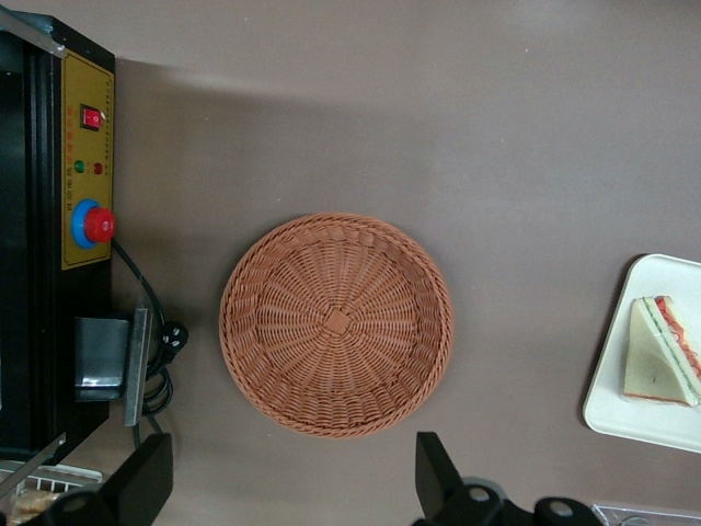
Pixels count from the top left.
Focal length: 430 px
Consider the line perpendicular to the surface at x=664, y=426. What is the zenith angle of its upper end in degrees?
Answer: 1 deg.
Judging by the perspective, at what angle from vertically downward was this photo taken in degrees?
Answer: 8 deg.
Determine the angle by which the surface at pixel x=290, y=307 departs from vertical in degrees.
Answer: 88 deg.
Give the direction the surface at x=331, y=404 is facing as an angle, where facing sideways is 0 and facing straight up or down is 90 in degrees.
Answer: 51 deg.
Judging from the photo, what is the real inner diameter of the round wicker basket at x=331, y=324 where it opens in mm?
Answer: 271 millimeters.
